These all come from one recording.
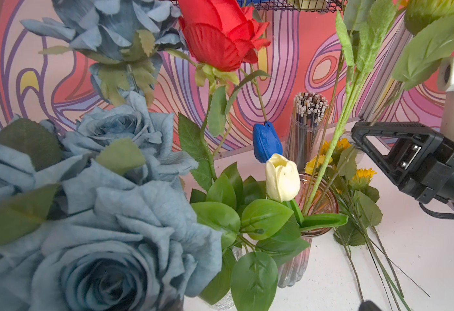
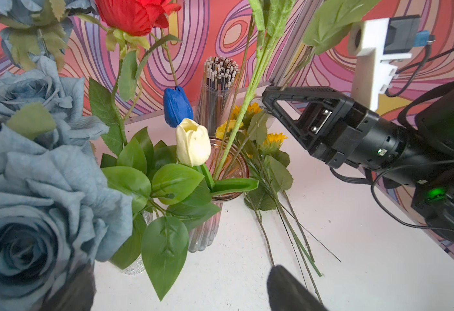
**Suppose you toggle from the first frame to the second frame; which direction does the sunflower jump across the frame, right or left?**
left

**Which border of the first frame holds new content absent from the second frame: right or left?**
left

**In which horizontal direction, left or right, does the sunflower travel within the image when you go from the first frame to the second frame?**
left

